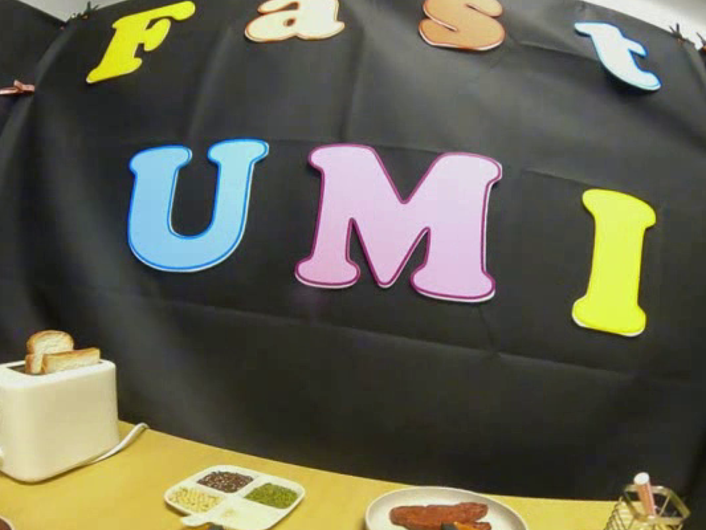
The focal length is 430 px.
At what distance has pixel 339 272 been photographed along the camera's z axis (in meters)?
0.74

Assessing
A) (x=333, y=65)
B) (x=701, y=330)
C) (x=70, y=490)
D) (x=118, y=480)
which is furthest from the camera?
(x=333, y=65)

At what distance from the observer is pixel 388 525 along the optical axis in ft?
1.36

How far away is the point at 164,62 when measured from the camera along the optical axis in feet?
2.93

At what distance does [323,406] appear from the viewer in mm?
712

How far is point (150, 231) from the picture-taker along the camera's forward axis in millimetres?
814

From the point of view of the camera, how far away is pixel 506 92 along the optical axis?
30.07 inches

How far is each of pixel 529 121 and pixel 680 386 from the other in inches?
25.22

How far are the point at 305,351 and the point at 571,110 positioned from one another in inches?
29.44

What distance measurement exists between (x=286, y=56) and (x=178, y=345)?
0.73 metres

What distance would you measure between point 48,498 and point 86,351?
256 millimetres

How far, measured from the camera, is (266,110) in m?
0.82

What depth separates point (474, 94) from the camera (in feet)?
2.53

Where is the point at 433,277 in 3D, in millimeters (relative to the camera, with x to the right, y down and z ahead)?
(135, 21, 722)

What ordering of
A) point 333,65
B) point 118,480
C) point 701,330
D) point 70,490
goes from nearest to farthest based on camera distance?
point 70,490
point 118,480
point 701,330
point 333,65

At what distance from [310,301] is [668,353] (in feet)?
2.22

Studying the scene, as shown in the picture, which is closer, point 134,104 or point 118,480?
point 118,480

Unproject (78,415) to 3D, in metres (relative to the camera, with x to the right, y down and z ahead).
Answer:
(-0.392, 0.222, 0.491)

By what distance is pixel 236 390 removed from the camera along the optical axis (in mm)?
739

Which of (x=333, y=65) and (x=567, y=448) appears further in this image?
(x=333, y=65)

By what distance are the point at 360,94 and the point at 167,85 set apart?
0.46 meters

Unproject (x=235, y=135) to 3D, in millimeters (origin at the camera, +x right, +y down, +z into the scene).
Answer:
(-228, -307, 820)
